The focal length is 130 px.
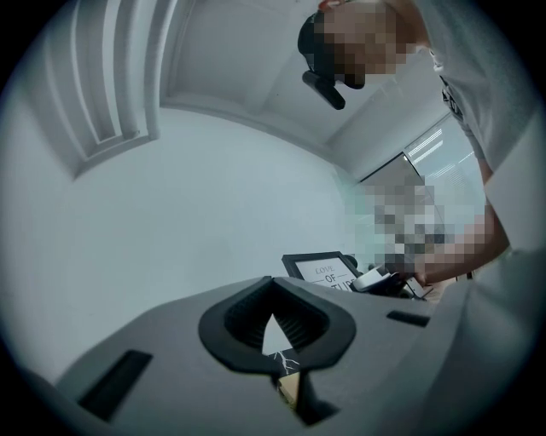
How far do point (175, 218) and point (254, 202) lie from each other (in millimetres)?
473

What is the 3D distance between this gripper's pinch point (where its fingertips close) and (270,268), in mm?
635

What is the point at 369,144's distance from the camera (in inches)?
76.20

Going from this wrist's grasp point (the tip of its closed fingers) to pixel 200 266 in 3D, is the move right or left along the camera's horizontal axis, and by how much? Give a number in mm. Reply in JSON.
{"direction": "left", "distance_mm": 344}

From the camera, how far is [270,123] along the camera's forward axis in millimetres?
1700

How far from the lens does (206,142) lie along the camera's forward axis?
836 mm

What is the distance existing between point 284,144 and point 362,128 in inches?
81.41

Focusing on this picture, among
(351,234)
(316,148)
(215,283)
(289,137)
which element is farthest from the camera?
(316,148)

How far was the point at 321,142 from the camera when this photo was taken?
2.335 meters

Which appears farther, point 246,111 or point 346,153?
point 346,153

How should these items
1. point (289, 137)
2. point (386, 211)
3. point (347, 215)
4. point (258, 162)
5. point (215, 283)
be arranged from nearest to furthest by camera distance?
point (215, 283) < point (258, 162) < point (347, 215) < point (289, 137) < point (386, 211)

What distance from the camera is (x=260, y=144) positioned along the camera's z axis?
1.133 meters

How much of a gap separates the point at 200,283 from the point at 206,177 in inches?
23.63

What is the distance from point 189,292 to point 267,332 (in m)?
0.430

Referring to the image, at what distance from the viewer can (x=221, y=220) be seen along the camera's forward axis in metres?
0.678

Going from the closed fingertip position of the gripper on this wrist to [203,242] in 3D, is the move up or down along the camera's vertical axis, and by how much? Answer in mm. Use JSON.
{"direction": "down", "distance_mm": 73}

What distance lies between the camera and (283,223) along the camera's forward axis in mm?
876

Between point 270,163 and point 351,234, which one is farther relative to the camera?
point 351,234

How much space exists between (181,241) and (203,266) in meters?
0.160

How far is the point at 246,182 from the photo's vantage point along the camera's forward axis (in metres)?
0.862

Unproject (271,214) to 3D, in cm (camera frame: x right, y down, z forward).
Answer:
(-0.7, -1.9, 86.1)

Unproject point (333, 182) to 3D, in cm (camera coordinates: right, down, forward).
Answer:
(76.9, -43.8, 152.5)

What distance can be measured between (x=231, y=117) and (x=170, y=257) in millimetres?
1727

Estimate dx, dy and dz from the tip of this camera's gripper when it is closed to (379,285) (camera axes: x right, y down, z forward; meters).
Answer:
(0.182, 0.070, 0.064)

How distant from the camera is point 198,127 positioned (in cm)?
86.1

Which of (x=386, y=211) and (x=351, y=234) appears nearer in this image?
(x=351, y=234)

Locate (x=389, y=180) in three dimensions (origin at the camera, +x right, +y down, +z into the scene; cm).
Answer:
(295.2, -93.6, 253.5)
